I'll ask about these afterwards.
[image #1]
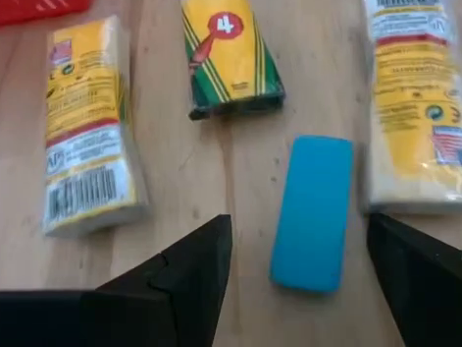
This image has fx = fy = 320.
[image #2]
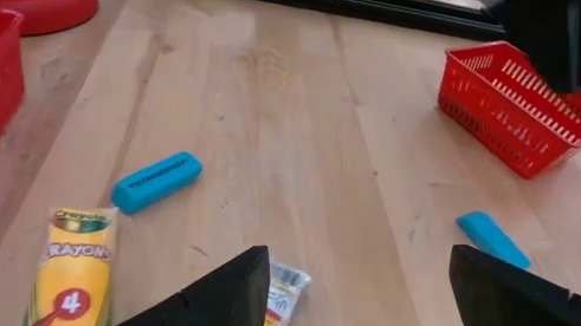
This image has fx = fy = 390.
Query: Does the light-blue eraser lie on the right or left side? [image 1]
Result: right
